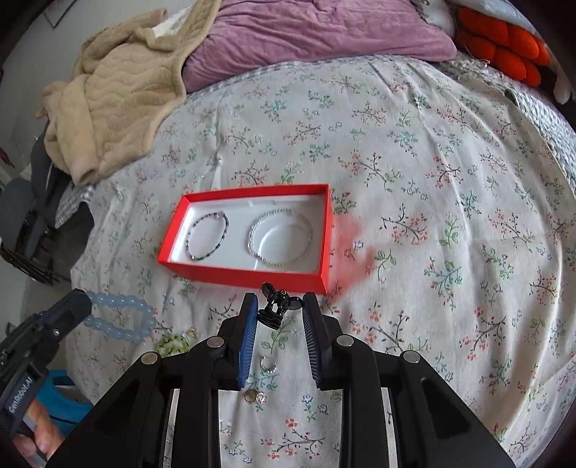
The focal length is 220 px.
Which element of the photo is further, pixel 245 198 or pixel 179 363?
pixel 245 198

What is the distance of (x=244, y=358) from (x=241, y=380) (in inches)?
0.39

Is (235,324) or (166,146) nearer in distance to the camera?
(235,324)

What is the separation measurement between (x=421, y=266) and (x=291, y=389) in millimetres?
176

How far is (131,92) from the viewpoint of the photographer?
439 mm

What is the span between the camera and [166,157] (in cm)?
40.3

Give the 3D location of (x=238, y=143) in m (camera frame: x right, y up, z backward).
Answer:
(-0.074, 0.170, -0.342)

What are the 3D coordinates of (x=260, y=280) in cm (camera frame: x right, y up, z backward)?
(-2.0, -3.4, -20.4)

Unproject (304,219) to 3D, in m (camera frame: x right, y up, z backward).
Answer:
(0.022, 0.024, -0.218)

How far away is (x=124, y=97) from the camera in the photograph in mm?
450

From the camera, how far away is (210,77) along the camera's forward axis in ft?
1.576

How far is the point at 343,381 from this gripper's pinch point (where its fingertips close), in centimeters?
6.9

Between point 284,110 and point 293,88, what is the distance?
62 mm

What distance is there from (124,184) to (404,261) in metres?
0.611

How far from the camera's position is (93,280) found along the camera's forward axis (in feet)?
1.155

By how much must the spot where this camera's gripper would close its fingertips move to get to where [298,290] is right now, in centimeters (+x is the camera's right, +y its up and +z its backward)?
(1.5, -0.9, -8.2)

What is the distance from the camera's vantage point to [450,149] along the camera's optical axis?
0.743ft

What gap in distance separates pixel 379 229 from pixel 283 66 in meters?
0.450

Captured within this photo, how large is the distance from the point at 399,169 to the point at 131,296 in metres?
0.426

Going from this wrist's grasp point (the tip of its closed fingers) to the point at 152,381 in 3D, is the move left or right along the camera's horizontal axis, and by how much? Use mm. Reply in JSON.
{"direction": "left", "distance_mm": 43}

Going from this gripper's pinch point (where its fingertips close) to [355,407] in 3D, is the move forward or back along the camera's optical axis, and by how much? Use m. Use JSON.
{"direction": "back", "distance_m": 0.081}

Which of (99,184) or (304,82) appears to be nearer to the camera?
(304,82)

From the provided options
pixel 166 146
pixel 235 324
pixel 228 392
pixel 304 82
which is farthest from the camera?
pixel 166 146

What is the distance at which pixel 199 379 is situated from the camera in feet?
0.190

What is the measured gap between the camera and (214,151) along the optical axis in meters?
0.364

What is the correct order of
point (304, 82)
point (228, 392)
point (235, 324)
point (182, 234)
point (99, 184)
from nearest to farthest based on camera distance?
point (235, 324), point (228, 392), point (182, 234), point (304, 82), point (99, 184)

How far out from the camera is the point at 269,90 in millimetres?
352
